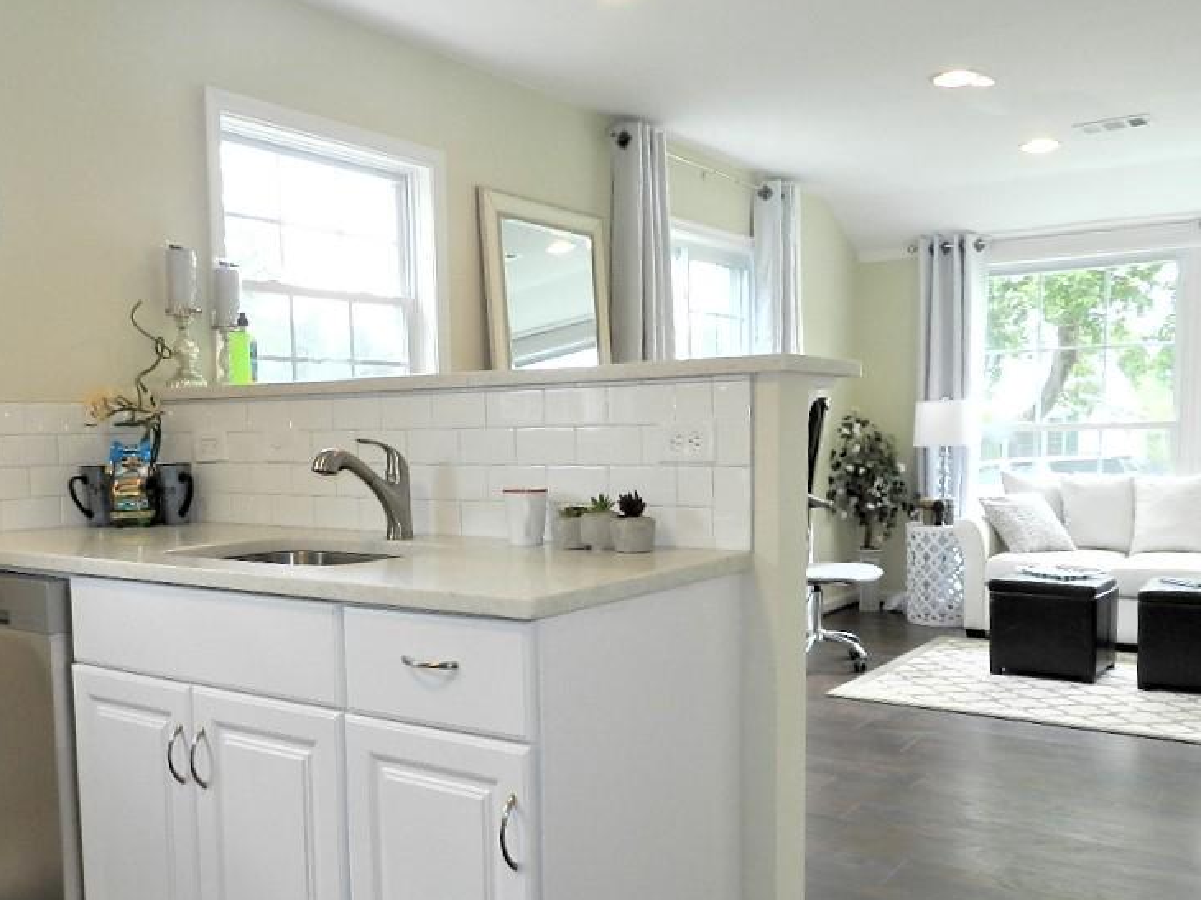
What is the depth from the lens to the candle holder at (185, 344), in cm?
282.5
